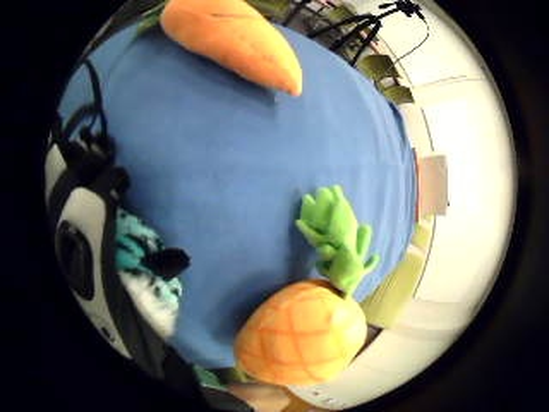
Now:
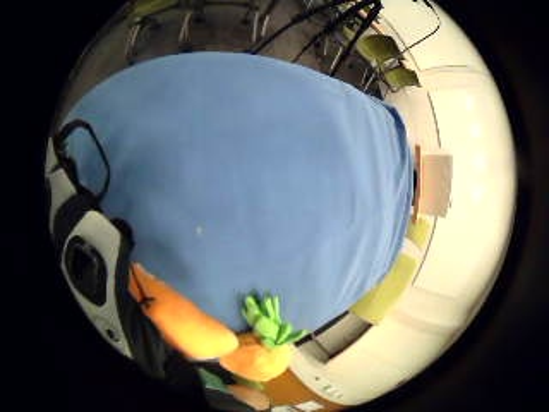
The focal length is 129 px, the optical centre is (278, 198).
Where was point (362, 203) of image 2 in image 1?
[383, 148]
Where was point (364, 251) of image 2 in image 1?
[391, 200]
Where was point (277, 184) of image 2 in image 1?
[333, 97]
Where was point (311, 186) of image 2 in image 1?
[352, 111]
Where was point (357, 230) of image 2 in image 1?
[384, 171]
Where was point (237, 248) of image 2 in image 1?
[311, 121]
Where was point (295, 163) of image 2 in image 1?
[341, 94]
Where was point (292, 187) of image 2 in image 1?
[342, 105]
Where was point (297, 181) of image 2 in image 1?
[344, 103]
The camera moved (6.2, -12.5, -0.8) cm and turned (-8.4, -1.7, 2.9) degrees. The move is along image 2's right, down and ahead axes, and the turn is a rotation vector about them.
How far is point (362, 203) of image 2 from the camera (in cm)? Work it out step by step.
In image 1: (383, 148)
Lens distortion: too large to triangulate
Estimated depth ≈ 16.1 cm
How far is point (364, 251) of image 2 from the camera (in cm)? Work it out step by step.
In image 1: (391, 200)
Lens distortion: too large to triangulate
Estimated depth ≈ 18.8 cm
